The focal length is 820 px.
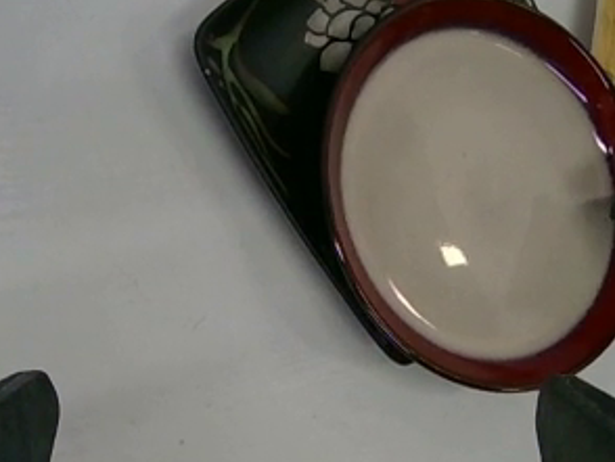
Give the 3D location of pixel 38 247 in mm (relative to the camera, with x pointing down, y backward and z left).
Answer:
(7, -332, 108)

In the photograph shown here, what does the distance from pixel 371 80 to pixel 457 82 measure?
5.1cm

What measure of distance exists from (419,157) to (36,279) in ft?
0.604

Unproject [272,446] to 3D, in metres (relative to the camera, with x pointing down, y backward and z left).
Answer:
(0.102, -0.382, 0.016)

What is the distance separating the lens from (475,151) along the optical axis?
413 mm

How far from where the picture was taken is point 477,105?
1.363 feet

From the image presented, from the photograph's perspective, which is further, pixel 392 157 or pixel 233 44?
pixel 392 157

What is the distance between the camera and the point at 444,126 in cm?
40.5

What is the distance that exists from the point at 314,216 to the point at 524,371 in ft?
0.439

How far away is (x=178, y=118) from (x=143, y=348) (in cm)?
10.2

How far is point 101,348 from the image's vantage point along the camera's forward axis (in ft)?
1.124

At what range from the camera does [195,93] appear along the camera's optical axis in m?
0.369

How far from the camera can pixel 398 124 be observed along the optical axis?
0.392m

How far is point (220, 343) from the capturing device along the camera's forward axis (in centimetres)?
37.1

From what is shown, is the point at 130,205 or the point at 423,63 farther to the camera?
the point at 423,63

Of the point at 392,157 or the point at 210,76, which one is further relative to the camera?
the point at 392,157

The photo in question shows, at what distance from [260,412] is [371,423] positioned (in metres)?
0.064

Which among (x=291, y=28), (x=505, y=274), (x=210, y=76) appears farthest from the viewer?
(x=505, y=274)

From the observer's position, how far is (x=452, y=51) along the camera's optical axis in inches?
16.12

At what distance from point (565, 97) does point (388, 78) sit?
0.112 meters

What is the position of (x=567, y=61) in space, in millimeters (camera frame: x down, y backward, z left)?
(-89, -437, -138)

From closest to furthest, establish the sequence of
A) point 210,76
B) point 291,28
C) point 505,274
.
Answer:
point 210,76 → point 291,28 → point 505,274

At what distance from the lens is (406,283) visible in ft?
1.268
